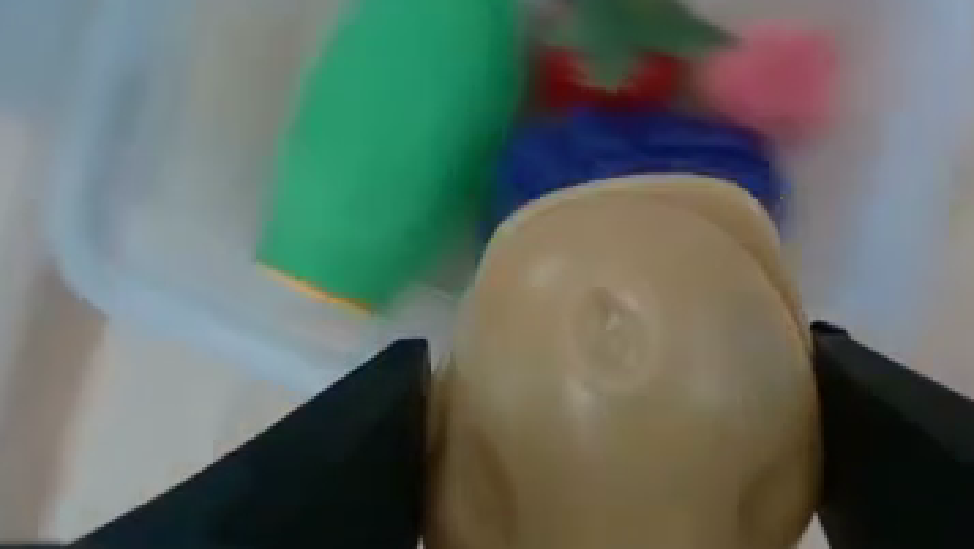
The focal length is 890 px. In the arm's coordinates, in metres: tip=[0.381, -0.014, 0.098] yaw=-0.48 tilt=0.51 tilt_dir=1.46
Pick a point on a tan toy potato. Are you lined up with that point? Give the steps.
Tan toy potato: at (626, 435)
Spot straight below the gripper: (608, 374)
Gap right in the image ≈ 0.004 m
Gap up in the image ≈ -0.005 m
Image right, in the arm's axes = (cos(yaw), sin(yaw)) = (cos(-0.48), sin(-0.48)) = (0.887, -0.462)
Image up, in the arm's axes = (-sin(yaw), cos(yaw)) = (0.462, 0.887)
Move = gap right · image right + gap up · image up = 0.004 · (0.887, -0.462) + (-0.005) · (0.462, 0.887) = (0.001, -0.006) m
Goal = tip + move = (0.381, -0.014) + (0.001, -0.006) = (0.382, -0.020) m
Distance to move = √(0.001² + (-0.006)²) = 0.006 m
Lined up (within 0.02 m)? 0.006 < 0.02, so yes
